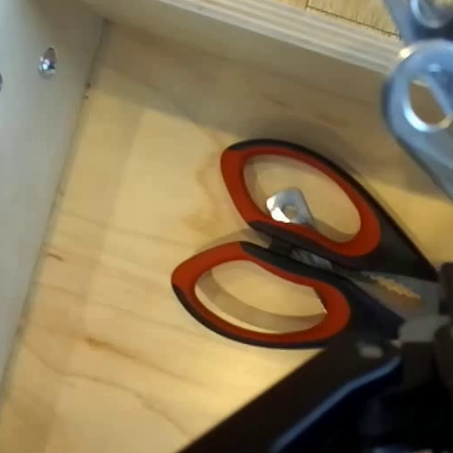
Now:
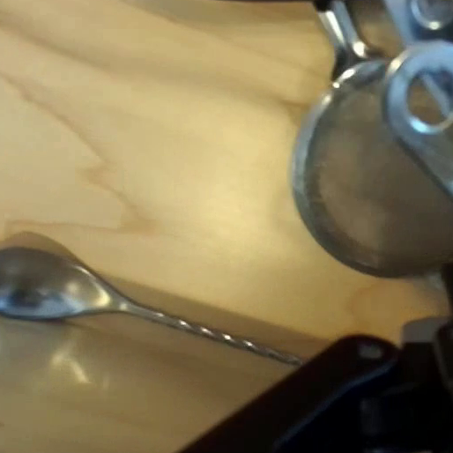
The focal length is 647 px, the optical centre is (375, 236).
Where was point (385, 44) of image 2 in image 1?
hidden
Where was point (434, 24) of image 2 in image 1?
moved
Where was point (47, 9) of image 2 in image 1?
[166, 348]
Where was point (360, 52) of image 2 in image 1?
hidden
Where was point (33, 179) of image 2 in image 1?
out of view
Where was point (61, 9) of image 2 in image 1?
[175, 348]
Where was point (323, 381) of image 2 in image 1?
on the gripper
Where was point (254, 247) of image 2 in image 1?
out of view
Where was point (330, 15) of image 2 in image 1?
hidden
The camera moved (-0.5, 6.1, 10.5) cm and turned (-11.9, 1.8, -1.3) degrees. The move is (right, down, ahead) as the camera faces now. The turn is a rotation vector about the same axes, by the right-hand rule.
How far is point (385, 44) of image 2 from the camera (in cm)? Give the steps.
In image 1: hidden, so can't triangulate
Depth ≈ 21.5 cm
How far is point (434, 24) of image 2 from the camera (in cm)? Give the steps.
In image 1: it moved, so can't triangulate
Depth ≈ 12.3 cm
